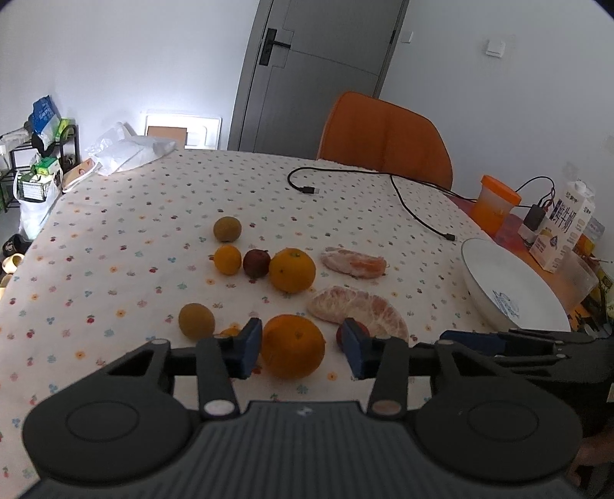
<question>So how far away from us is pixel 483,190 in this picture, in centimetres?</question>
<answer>Looks like 52.7 cm.</answer>
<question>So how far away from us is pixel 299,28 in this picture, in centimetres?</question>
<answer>Looks like 125.8 cm.</answer>
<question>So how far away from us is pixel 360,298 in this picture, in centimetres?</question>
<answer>Looks like 23.9 cm.</answer>
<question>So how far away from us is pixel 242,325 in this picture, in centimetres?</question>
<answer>Looks like 21.0 cm.</answer>
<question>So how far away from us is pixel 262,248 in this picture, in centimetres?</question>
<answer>Looks like 29.2 cm.</answer>
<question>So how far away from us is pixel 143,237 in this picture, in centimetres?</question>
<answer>Looks like 25.6 cm.</answer>
